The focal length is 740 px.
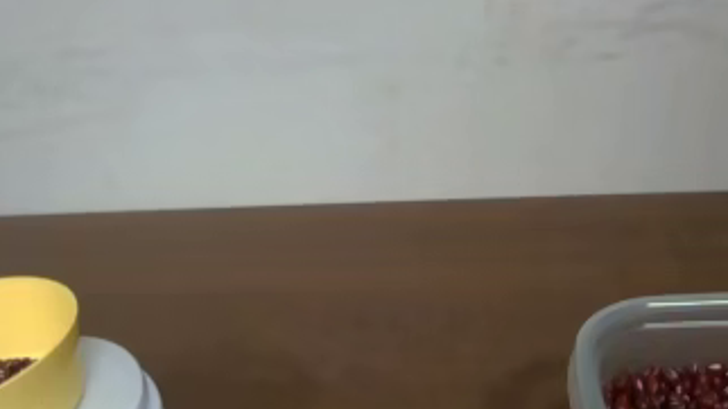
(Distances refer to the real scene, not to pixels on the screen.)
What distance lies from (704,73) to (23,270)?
0.553 m

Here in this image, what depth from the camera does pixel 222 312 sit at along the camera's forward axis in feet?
1.632

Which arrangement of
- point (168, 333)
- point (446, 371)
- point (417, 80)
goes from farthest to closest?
point (417, 80) → point (168, 333) → point (446, 371)

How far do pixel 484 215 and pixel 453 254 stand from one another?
0.070 m

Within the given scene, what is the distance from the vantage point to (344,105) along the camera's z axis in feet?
2.006

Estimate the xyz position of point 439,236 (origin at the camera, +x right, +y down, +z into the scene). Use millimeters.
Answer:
(59, 25, 568)

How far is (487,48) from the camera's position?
0.574m

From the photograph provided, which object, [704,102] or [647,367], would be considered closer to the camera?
[647,367]

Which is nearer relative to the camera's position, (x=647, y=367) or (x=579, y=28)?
(x=647, y=367)

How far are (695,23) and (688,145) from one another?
0.305 feet

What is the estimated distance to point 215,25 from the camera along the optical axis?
603 mm

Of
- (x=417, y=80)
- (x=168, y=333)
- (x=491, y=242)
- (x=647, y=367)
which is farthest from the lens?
(x=417, y=80)

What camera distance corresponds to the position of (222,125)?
25.06 inches

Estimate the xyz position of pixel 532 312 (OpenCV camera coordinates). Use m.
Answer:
(0.106, 0.068, 0.455)

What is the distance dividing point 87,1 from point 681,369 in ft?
1.726

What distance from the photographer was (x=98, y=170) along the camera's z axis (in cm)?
67.4

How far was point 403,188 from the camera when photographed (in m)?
0.633

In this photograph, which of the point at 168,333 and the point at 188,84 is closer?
the point at 168,333

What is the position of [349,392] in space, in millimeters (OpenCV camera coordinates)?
(-8, 105, 402)

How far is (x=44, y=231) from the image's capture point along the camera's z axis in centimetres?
66.4

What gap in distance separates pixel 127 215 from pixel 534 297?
0.390 meters

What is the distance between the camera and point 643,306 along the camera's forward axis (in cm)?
31.4

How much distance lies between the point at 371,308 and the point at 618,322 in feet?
0.666
